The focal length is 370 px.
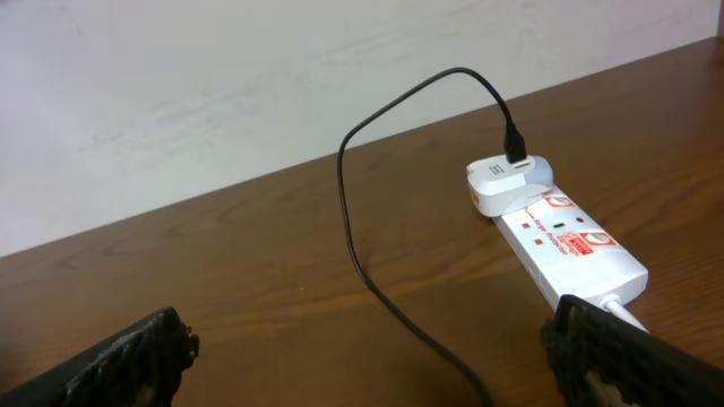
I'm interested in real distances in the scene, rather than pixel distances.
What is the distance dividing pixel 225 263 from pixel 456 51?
1.444ft

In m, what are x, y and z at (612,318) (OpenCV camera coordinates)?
(0.055, 0.025, 0.079)

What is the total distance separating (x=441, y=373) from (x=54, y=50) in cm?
63.6

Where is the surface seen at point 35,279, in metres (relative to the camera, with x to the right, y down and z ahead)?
(-0.505, 0.122, 0.568)

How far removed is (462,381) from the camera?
238mm

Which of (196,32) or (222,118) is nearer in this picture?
(196,32)

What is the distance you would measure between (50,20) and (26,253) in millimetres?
433

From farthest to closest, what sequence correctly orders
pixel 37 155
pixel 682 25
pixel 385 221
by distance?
pixel 37 155
pixel 682 25
pixel 385 221

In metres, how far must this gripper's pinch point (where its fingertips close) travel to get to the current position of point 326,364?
0.208

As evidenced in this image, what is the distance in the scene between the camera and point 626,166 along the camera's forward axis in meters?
0.369

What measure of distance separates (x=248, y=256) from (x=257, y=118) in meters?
0.242

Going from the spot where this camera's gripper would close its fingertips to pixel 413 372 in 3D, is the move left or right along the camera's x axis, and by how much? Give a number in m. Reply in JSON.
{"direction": "right", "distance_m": 0.038}

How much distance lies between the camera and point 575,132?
0.448 m

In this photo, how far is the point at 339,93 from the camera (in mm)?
565

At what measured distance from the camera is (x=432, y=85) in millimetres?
575

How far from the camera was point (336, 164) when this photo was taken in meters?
0.573

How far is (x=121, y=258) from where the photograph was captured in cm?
53.8

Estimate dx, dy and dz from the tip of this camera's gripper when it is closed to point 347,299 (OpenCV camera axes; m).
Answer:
(-0.009, 0.053, 0.235)

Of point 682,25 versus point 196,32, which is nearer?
point 196,32

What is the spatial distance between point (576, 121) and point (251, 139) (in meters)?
0.470

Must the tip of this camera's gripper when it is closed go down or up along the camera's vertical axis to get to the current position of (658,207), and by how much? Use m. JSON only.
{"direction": "up", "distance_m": 0.030}

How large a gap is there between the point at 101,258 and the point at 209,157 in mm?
224

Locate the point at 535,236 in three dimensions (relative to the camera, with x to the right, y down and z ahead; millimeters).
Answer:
(143, 28, 295)

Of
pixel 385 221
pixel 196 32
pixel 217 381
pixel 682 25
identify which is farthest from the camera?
pixel 682 25

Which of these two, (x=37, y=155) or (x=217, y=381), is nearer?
(x=217, y=381)

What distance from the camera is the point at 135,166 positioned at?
1.988 ft

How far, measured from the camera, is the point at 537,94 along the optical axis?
57.0cm
